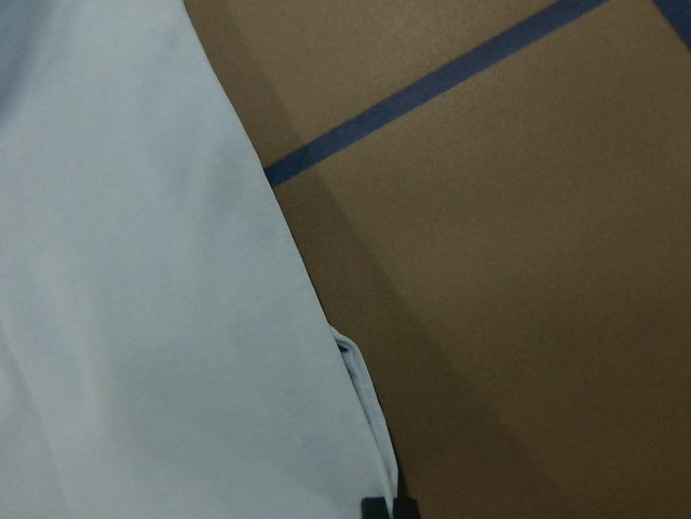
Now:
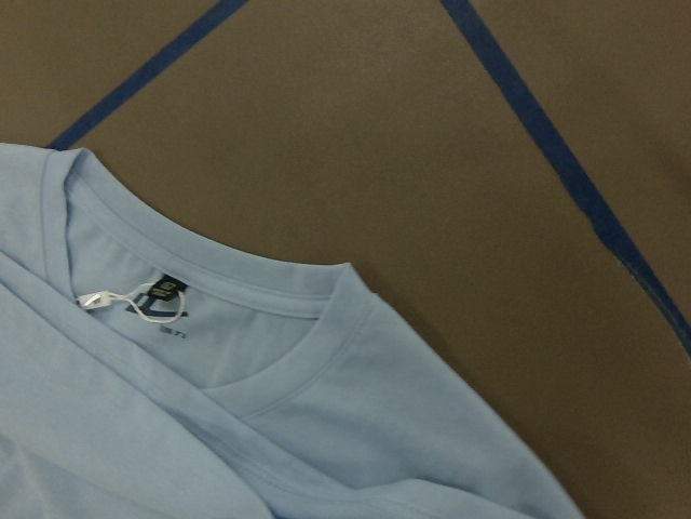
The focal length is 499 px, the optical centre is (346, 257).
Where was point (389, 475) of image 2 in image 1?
out of view
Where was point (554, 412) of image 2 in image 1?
out of view
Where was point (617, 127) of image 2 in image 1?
out of view
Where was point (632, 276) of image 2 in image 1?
out of view
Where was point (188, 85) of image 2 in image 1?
[362, 177]
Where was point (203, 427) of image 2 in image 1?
out of view
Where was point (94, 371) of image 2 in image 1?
out of view
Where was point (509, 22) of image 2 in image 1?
out of view
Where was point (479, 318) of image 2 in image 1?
out of view
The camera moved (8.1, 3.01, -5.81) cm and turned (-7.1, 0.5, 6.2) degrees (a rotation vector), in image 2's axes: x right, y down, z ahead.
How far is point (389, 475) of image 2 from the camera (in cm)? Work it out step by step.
In image 1: out of view, so can't triangulate
Depth by eye ~ 22.7 cm
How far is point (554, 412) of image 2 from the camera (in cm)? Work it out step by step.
In image 1: out of view, so can't triangulate
Depth by eye ~ 20.8 cm
